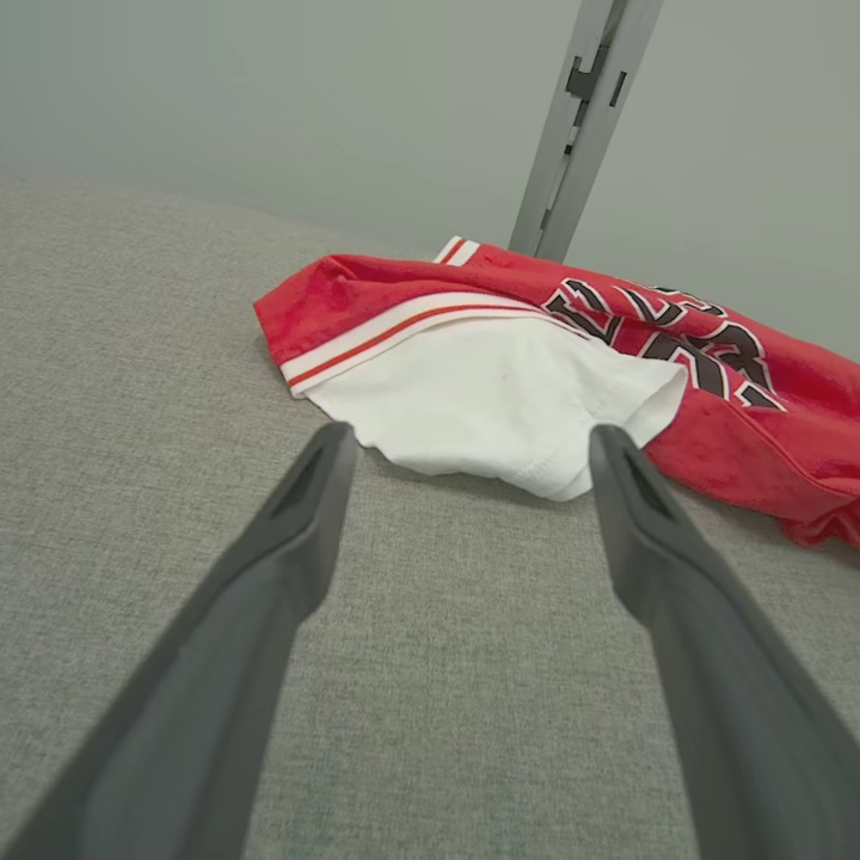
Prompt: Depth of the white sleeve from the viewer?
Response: 244 mm

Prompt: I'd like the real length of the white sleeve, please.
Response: 135 mm

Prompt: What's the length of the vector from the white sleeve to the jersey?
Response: 112 mm

